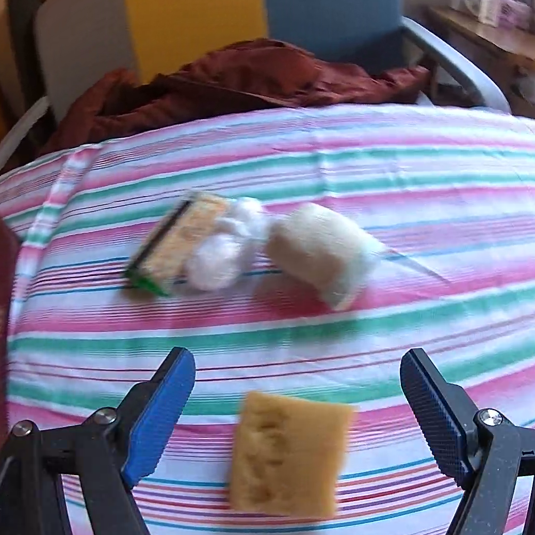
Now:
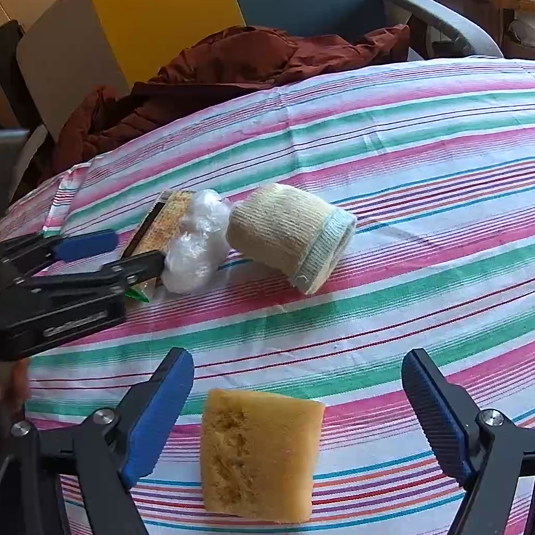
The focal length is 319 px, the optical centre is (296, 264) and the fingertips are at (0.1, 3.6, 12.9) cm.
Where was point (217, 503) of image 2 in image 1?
[245, 501]
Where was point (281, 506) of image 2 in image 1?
[312, 504]
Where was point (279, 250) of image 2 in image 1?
[317, 266]
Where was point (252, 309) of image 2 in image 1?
[278, 318]
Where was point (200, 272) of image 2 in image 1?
[229, 276]
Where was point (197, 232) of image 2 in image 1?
[236, 237]
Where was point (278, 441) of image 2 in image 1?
[314, 442]
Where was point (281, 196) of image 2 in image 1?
[325, 217]
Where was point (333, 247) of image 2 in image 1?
[364, 270]
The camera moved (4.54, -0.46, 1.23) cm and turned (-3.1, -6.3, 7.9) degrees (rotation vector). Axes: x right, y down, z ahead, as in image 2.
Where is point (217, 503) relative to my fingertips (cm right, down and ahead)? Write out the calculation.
In image 1: (245, 501)
Lens distortion: too large to triangulate
Estimated depth ≈ 12.6 cm
Right of the camera ≈ -4.1 cm
Down from the camera ≈ 12.3 cm
From the fingertips = (right, down, depth) - fingertips = (-4.1, 12.3, 12.6) - (0.1, 3.6, 12.9) = (-4.2, 8.7, -0.3) cm
Between the fingers? no
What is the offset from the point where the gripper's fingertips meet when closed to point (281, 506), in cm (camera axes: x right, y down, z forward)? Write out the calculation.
In image 1: (312, 504)
Lens distortion: too large to triangulate
Estimated depth ≈ 11.6 cm
Right of the camera ≈ -0.7 cm
Down from the camera ≈ 11.2 cm
From the fingertips = (right, down, depth) - fingertips = (-0.7, 11.2, 11.6) - (0.1, 3.6, 12.9) = (-0.8, 7.6, -1.3) cm
Between the fingers? no
